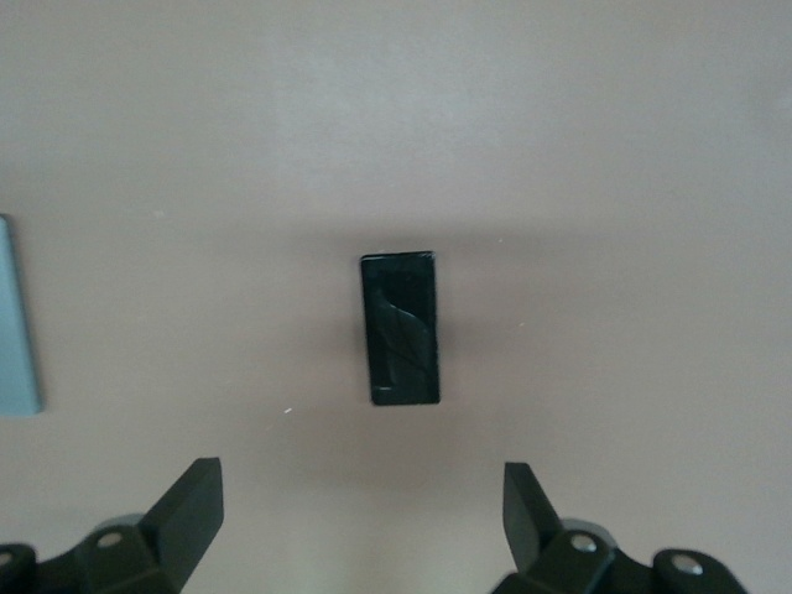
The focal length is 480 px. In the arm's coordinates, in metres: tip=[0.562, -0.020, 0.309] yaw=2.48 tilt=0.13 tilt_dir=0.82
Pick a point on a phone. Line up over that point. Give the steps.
Phone: pixel (400, 328)
Where the gripper would land: (387, 284)
Offset right in the image ≈ 0.011 m
Offset up in the image ≈ -0.045 m
Image right, in the arm's axes = (cos(yaw), sin(yaw)) = (cos(2.48), sin(2.48)) = (-0.789, 0.614)
Image up, in the arm's axes = (-sin(yaw), cos(yaw)) = (-0.614, -0.789)
Move = offset right × image right + offset up × image up = 0.011 × (-0.789, 0.614) + (-0.045) × (-0.614, -0.789) = (0.019, 0.042) m
Goal = tip + move = (0.562, -0.020) + (0.019, 0.042) = (0.581, 0.022) m
Length of the move = √(0.019² + 0.042²) = 0.046 m
Lined up to begin with (within 0.02 m)? 0.046 ≥ 0.02, so no
